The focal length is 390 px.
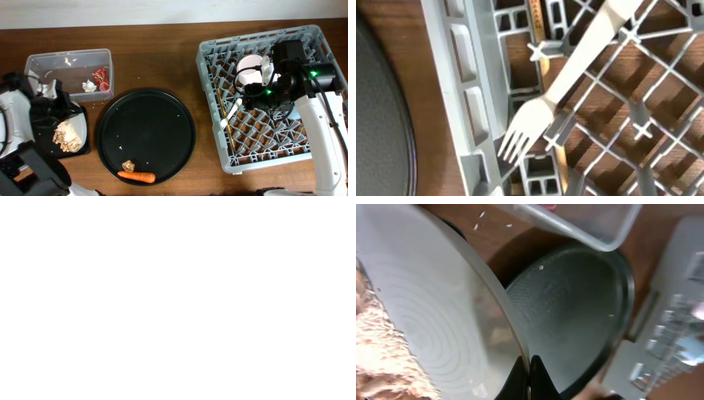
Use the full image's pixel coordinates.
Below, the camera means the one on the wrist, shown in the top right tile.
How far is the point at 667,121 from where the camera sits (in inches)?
11.80

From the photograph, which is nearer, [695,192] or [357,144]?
[695,192]

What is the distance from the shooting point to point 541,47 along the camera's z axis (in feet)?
0.829

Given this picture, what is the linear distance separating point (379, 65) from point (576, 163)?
0.190 metres

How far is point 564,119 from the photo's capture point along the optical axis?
0.899 feet

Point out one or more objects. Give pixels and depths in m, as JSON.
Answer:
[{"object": "rack", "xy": [479, 161], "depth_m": 0.250}, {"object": "white fork", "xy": [573, 64], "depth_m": 0.277}]

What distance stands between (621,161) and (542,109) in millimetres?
83

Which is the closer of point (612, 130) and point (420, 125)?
point (612, 130)

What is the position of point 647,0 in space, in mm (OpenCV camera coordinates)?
(85, -69, 278)

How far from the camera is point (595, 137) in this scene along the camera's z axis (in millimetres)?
300

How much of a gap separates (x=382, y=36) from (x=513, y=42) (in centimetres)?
11.9

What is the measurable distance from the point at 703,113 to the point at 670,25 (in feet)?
0.240

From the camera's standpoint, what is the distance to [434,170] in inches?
13.97

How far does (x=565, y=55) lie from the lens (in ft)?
0.945

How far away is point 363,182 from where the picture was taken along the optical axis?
37.1 cm

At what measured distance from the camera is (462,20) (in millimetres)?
253

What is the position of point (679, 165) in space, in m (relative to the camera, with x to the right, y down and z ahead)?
(0.123, 0.055, 0.303)

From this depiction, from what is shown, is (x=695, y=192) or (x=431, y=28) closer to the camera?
(x=431, y=28)
